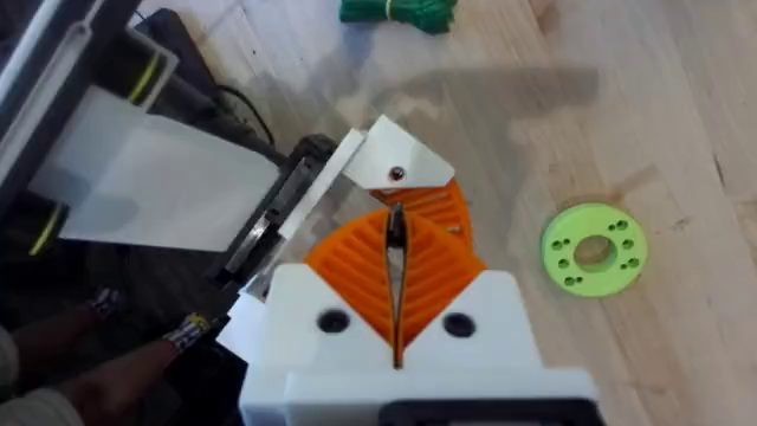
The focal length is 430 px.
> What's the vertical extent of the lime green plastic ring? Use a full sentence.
In this pose, the height of the lime green plastic ring is 2.0 cm.
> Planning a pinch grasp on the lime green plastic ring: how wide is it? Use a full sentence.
In reality, the lime green plastic ring is 8.9 cm wide.
